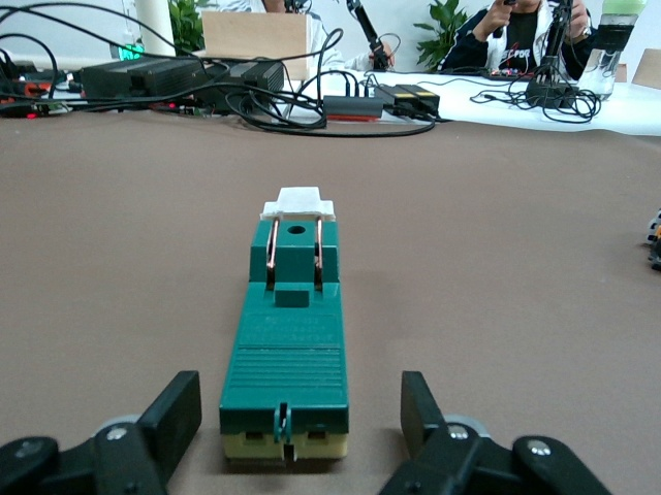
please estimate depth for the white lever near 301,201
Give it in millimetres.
Close to 219 mm.
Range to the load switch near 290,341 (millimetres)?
Depth: 155 mm.
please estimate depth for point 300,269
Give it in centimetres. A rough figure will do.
Maybe 19 cm.
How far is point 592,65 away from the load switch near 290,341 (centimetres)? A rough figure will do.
About 104 cm apart.
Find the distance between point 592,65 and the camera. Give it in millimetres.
Close to 881 mm.
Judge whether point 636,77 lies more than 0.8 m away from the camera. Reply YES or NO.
YES.
